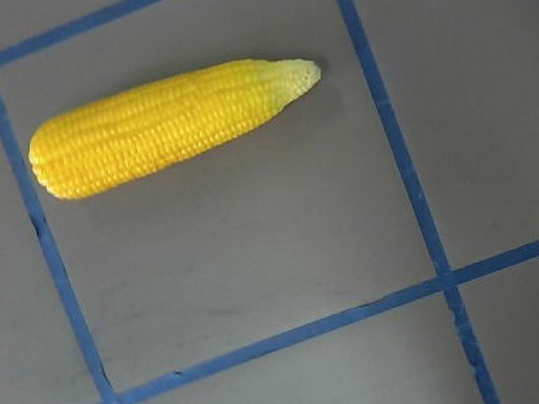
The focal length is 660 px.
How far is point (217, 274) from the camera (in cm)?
43.3
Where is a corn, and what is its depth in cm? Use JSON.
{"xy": [168, 129], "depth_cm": 38.7}
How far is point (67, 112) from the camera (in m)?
0.400
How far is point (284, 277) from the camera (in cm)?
43.0
